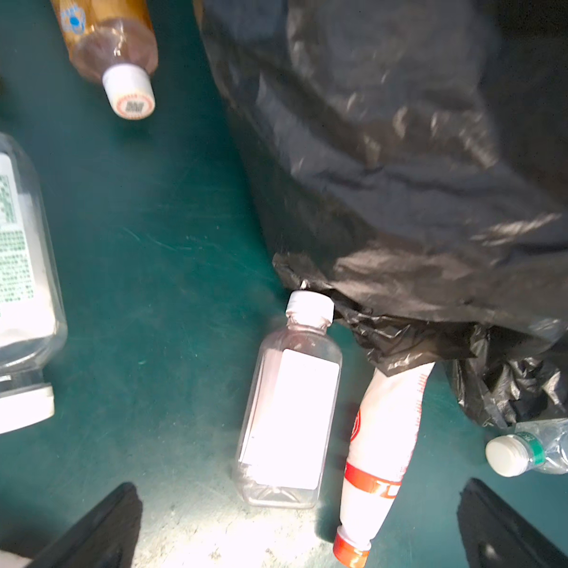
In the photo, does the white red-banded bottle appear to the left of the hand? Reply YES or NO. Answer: NO
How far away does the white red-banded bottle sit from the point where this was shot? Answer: 0.269 m
